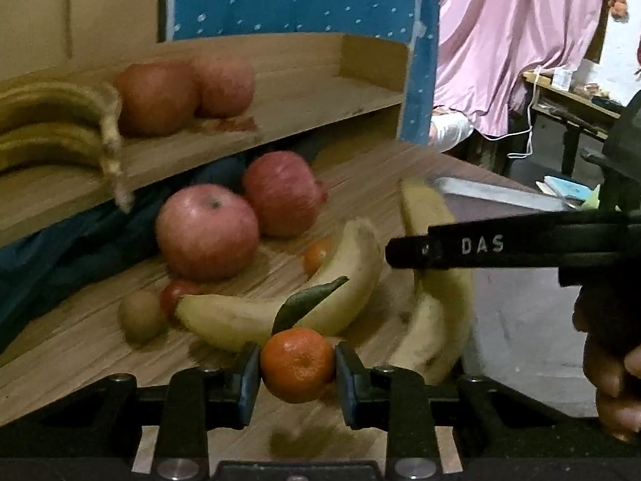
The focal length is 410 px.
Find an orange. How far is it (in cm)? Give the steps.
Position in the image: (297, 361)
Edges: (295, 327), (299, 403)
Size in the image = √((299 - 295)² + (403 - 327)²) = 76 px
Real size ≈ 2.6 cm
Depth = focal length · real size / size in the image = 410 · 2.6 / 76 = 14.0 cm
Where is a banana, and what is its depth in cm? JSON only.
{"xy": [225, 322], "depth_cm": 19.4}
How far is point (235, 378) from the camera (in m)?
0.107
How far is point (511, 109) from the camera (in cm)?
184.2
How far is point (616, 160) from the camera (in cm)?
109.5
